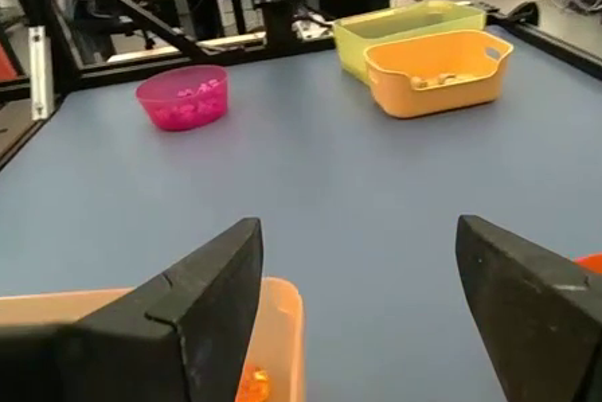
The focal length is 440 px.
what's the forward distance to the glittery orange bead from the fingertips along the gripper's pointing direction
I need it in inches. about 3.0 inches
Is the glittery orange bead to your left, gripper-wise? yep
In the end effector frame, what up/down move lines me up with the glittery orange bead in inches? down 5.3 inches
